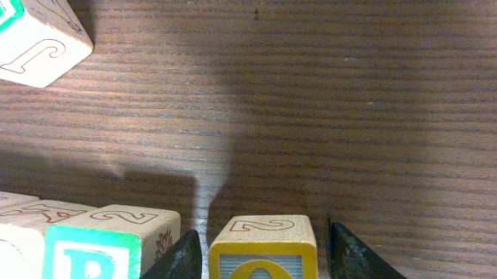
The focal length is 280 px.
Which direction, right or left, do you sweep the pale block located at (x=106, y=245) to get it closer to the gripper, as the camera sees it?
right
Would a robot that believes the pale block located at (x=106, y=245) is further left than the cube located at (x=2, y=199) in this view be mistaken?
yes
